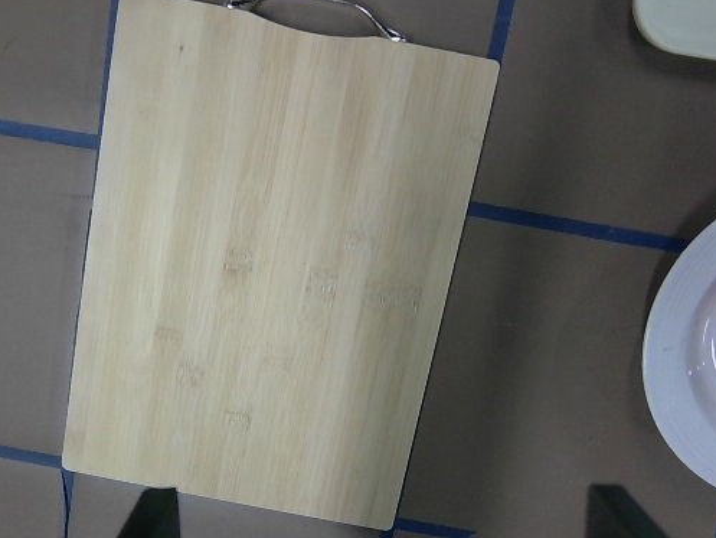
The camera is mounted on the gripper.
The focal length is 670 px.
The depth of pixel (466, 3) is 0.422 m.
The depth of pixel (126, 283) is 0.446 m.
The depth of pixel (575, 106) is 0.437 m.
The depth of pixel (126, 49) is 0.415 m.
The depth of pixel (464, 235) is 0.454 m.
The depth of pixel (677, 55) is 0.431 m.
